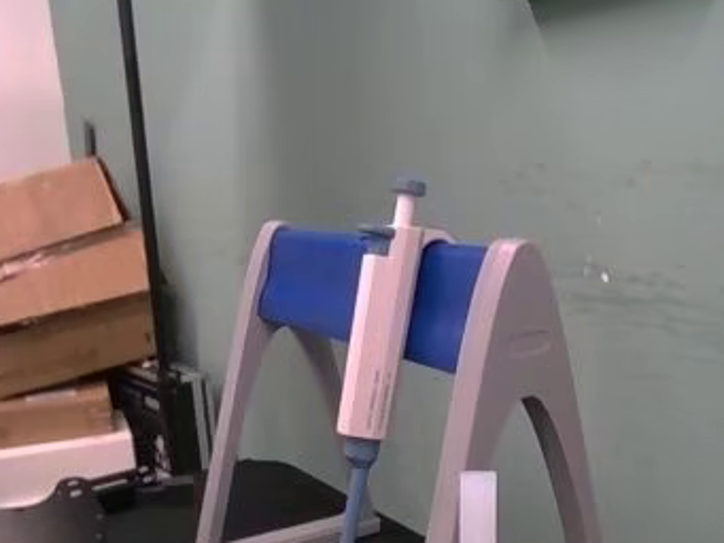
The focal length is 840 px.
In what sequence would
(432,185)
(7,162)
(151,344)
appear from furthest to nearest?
1. (7,162)
2. (151,344)
3. (432,185)

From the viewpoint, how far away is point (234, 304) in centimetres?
168.6

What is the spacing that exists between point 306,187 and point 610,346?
0.664 meters

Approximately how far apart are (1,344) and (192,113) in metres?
0.635

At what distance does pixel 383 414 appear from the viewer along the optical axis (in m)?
0.465

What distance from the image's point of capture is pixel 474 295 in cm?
41.9

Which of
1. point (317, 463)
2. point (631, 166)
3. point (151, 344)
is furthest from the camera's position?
point (151, 344)

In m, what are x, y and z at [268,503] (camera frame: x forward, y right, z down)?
(0.804, -0.091, 0.227)

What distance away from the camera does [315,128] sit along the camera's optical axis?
133.8 cm

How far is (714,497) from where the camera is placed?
75.3 centimetres

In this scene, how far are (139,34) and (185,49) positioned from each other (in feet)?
0.916

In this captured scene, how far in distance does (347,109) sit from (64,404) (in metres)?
0.948

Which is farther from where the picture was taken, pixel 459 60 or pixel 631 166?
pixel 459 60

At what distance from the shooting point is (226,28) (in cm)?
157.3

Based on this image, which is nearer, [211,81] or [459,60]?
[459,60]

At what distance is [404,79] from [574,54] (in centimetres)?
30.2

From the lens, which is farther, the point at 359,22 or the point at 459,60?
the point at 359,22

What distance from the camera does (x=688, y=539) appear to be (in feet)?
2.570

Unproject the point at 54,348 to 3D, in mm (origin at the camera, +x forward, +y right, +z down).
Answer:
(1861, -668, 172)

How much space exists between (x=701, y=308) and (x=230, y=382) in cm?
43.1

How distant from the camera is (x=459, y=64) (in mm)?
1022

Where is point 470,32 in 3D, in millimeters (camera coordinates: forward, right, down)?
(1003, 127, -274)

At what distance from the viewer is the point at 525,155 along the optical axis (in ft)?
3.086
